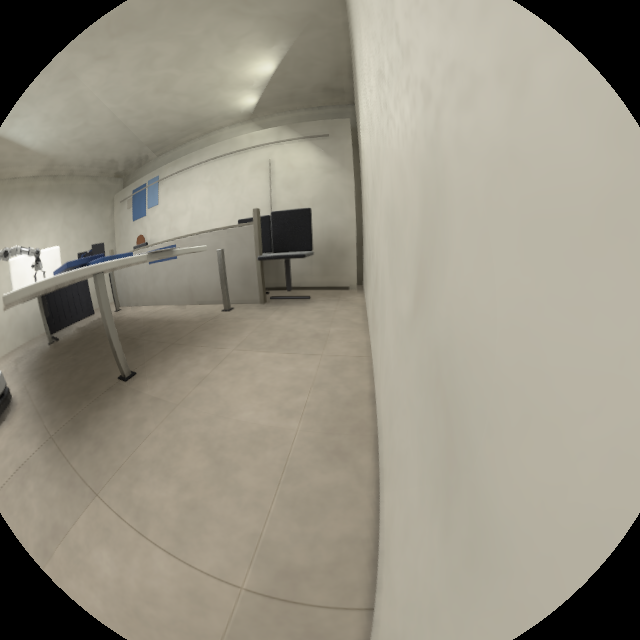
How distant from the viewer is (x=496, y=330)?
121 mm

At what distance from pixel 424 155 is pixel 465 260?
18.1 cm

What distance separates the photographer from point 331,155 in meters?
2.45

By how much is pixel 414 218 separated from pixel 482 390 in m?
0.30

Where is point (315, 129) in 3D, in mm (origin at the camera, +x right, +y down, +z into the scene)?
(-62, -2629, 2328)

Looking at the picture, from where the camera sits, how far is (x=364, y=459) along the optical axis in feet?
2.07

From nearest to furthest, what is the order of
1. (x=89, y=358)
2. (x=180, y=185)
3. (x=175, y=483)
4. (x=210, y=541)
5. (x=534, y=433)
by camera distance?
(x=534, y=433) → (x=210, y=541) → (x=175, y=483) → (x=89, y=358) → (x=180, y=185)

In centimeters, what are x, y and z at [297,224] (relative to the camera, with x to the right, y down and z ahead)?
(-25.9, -110.0, 242.7)

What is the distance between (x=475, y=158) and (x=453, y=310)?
144 mm

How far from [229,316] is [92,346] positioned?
1583mm

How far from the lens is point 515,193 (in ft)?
0.27

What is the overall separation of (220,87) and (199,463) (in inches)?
147.46

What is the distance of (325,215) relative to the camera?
275.9 centimetres

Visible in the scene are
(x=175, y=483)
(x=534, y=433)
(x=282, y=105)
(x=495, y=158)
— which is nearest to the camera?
(x=534, y=433)

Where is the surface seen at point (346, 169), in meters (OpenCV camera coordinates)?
(0.349, -1.981, 2.494)

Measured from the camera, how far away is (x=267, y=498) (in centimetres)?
49.6

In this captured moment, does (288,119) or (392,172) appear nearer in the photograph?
(392,172)

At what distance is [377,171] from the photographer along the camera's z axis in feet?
2.54

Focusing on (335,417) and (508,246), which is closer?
(508,246)

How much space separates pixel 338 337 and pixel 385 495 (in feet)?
3.90

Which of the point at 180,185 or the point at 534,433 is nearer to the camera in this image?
the point at 534,433

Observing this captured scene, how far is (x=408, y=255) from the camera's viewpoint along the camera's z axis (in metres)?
0.39

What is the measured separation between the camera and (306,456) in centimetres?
65.5
